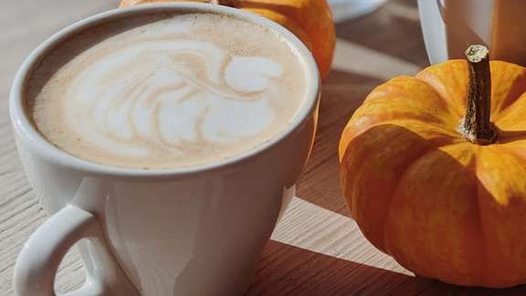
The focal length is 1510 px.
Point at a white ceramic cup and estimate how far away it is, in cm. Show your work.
Location: (156, 209)
Endpoints: (15, 274), (313, 139)
Size in pixels = sqrt((313 - 15)^2 + (274 - 139)^2) = 327 px
Physical size ≈ 9.3 cm
Depth = focal length * physical size / size in pixels = 1510 * 9.3 / 327 = 42.9 cm
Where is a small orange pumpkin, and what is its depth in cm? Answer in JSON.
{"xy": [476, 173], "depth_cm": 46.1}
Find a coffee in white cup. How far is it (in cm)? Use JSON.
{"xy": [162, 156], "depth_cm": 43.3}
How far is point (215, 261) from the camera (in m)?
0.45
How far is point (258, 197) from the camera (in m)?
0.44
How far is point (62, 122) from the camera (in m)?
0.45
